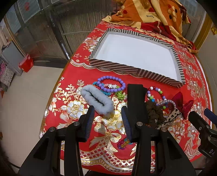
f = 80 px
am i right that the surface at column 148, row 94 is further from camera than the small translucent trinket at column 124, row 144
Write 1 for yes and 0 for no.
1

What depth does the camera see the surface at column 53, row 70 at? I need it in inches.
Approx. 52 in

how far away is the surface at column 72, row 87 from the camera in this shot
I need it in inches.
Approx. 9 in

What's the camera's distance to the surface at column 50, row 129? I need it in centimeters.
Approx. 6 cm

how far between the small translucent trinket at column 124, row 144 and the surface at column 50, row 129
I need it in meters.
Approx. 0.16 m

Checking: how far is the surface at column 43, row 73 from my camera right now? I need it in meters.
Approx. 1.31 m

